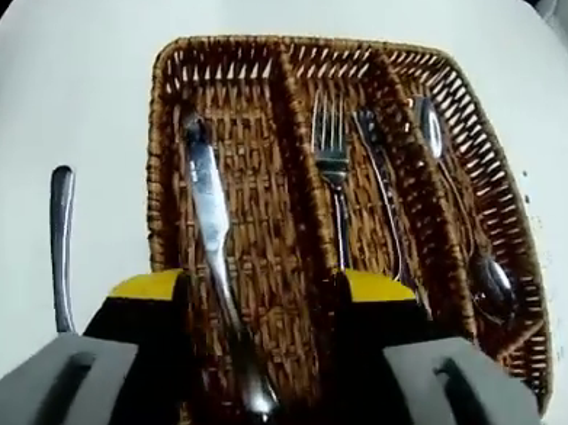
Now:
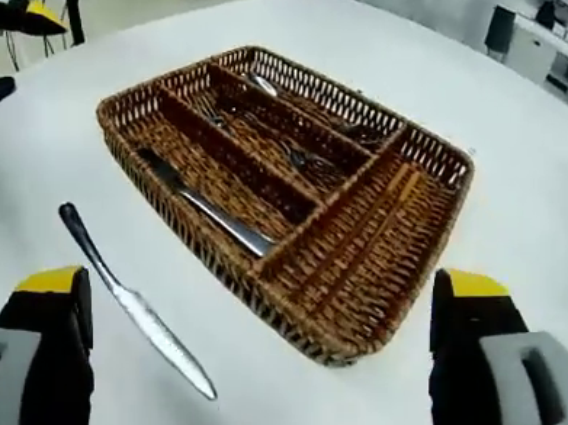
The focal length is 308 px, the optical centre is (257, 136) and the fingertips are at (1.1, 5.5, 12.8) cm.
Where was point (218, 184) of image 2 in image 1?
[271, 277]
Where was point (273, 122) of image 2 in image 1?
[410, 207]
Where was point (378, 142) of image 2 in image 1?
[502, 328]
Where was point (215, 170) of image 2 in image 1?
[283, 246]
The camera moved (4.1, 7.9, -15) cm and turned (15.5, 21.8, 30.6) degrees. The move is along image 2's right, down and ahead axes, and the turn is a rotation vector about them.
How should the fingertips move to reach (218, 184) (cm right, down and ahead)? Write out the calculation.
In image 1: (271, 277)
Lens distortion: small
Corrected for the turn = (271, 277) rotated by (-15.5, -21.8, -30.6) degrees = (258, 393)
Disparity in y = 393 - 184 = 209 px
Pixels from centre = 393 - 136 = 257 px
Depth = (focal length × move down - pixels from centre × move ahead) / disparity = (308 × 7.9 - 257 × (-15)) / 209 = (2433.2 - (-3855)) / 209 = 6288.2 / 209 = 30.1 cm
Right of the camera = (x - centre x) × depth / focal length = (218 - 257) × 30.1 / 308 = -3.8 cm
Down from the camera = (y - centre y) × depth / focal length = (184 - 136) × 30.1 / 308 = 4.7 cm
Offset = (right, down, depth) - fingertips = (-3.8, 4.7, 30.1) - (1.1, 5.5, 12.8) = (-4.9, -0.8, 17.3) cm
Between the fingers? no
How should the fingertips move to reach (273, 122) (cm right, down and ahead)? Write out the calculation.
In image 1: (410, 207)
Lens distortion: noticeable, but triangulation still works here
Corrected for the turn = (410, 207) rotated by (-15.5, -21.8, -30.6) degrees = (326, 228)
Disparity in y = 228 - 122 = 106 px
Pixels from centre = 228 - 136 = 92 px
Depth = (focal length × move down - pixels from centre × move ahead) / disparity = (308 × 7.9 - 92 × (-15)) / 106 = (2433.2 - (-1380)) / 106 = 3813.2 / 106 = 36.0 cm
Right of the camera = (x - centre x) × depth / focal length = (273 - 257) × 36.0 / 308 = 1.9 cm
Down from the camera = (y - centre y) × depth / focal length = (122 - 136) × 36.0 / 308 = -1.6 cm
Offset = (right, down, depth) - fingertips = (1.9, -1.6, 36.0) - (1.1, 5.5, 12.8) = (0.8, -7.1, 23.2) cm
Between the fingers? no
